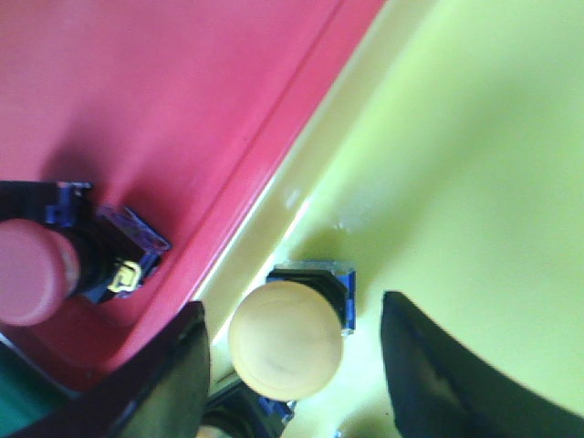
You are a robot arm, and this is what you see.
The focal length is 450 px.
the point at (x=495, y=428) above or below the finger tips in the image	below
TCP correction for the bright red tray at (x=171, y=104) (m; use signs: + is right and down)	(-0.063, -0.040)
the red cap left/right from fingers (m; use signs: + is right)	-0.090
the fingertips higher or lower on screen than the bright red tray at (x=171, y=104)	lower
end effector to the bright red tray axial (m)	0.132
